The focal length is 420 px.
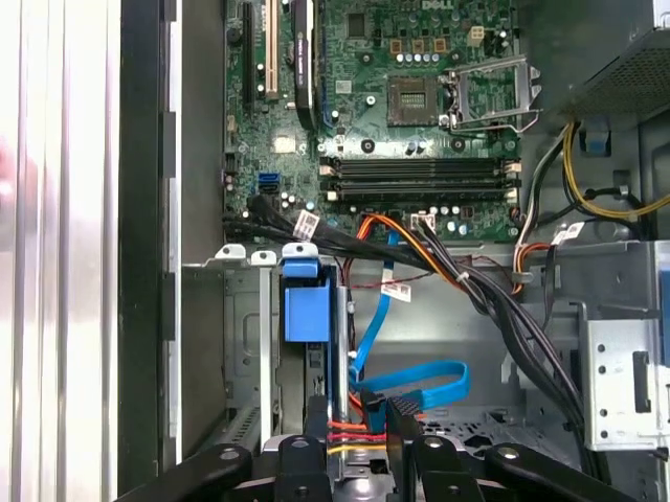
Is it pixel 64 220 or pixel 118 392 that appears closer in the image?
pixel 118 392

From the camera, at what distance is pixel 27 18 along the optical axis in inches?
14.89

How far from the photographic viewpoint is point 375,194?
12.55 inches

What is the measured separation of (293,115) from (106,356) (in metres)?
0.266

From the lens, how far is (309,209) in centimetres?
34.4

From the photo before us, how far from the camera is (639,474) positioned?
0.681ft

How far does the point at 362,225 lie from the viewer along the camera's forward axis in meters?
0.309

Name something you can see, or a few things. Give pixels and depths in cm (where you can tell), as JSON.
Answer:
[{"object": "disk", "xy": [310, 313], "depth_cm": 20.1}, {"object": "blue data cable", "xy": [447, 392]}]

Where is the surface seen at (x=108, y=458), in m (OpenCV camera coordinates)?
(-0.196, 0.178, 0.360)

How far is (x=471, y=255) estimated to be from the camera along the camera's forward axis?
13.62 inches

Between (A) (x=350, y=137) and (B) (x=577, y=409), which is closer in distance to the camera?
(B) (x=577, y=409)

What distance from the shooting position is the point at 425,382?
1.154ft

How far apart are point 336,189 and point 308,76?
87 mm

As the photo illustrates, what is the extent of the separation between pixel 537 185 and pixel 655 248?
15.2cm

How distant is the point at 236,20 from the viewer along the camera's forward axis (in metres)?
0.352

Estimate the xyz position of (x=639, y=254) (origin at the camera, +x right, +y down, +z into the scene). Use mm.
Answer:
(153, -1, 206)

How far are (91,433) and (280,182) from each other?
0.275 metres

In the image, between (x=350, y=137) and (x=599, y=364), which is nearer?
(x=599, y=364)
